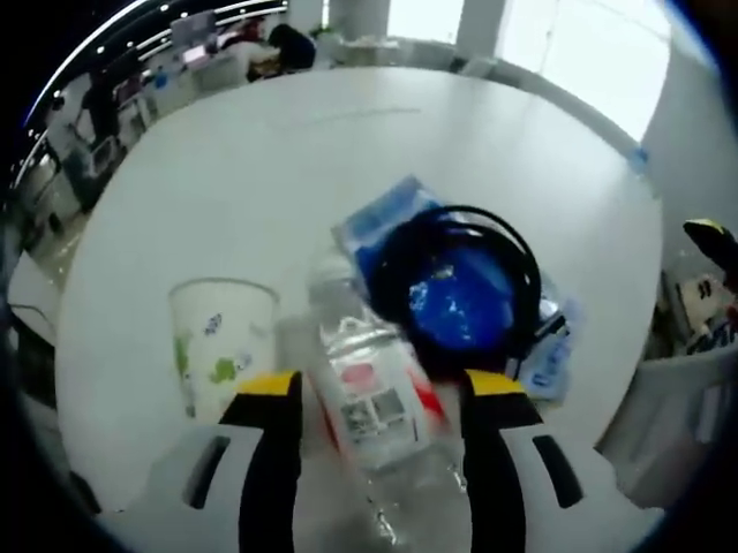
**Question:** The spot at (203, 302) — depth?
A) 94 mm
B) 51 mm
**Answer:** A) 94 mm

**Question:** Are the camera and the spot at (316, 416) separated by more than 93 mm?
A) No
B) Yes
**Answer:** B) Yes

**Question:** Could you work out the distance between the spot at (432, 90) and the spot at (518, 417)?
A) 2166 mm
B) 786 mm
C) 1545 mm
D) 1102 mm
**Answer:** B) 786 mm

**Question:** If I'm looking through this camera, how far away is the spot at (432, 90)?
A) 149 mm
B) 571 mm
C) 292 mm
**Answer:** B) 571 mm

